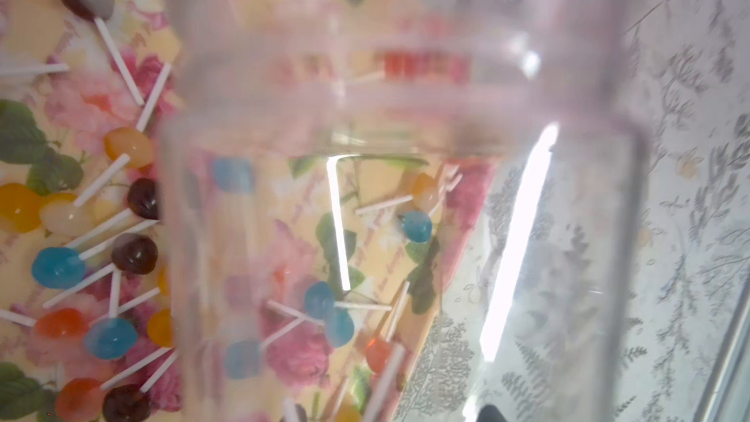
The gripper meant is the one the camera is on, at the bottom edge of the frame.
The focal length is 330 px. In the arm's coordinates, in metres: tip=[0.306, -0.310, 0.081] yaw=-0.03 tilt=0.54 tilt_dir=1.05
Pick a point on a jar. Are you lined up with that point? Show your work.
Jar: pixel (394, 232)
Where the gripper would land: (360, 344)
Error right in the picture ≈ 0.017 m
Error up in the picture ≈ 0.050 m
Picture right, in the arm's axes = (cos(yaw), sin(yaw)) = (cos(-0.03), sin(-0.03)) = (1.000, -0.030)
Picture up, in the arm's axes = (-sin(yaw), cos(yaw)) = (0.030, 1.000)
Move = error right × picture right + error up × picture up = 0.017 × (1.000, -0.030) + 0.050 × (0.030, 1.000) = (0.019, 0.049) m
Goal = tip + move = (0.306, -0.310) + (0.019, 0.049) = (0.325, -0.261) m
Length of the move = √(0.019² + 0.049²) = 0.053 m
Lined up (within 0.02 m)? 0.053 ≥ 0.02, so no
